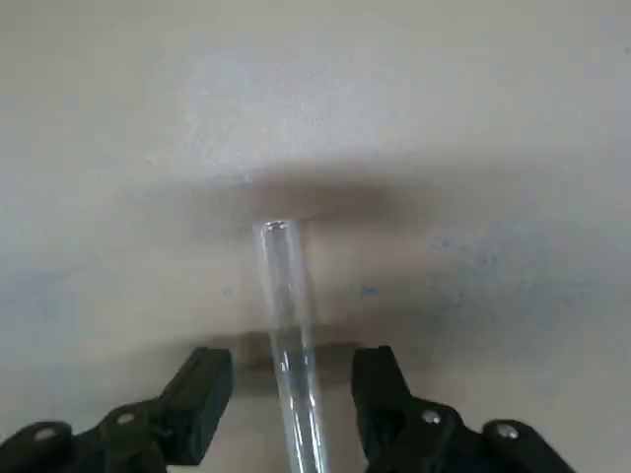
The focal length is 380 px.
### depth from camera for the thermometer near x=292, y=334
16.9 cm

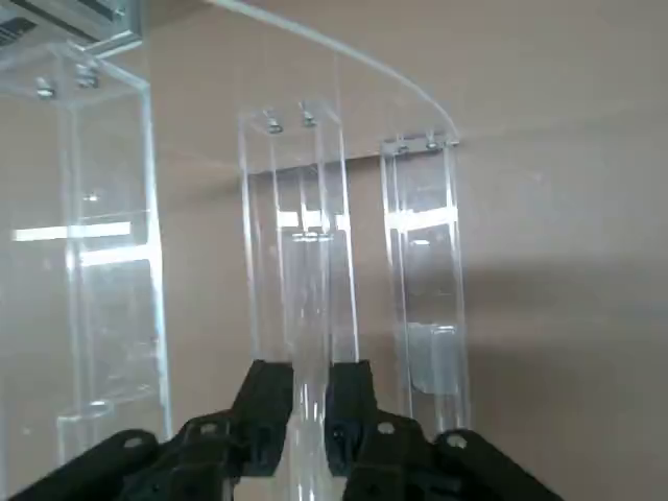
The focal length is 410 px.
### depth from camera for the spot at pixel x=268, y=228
31.0 cm

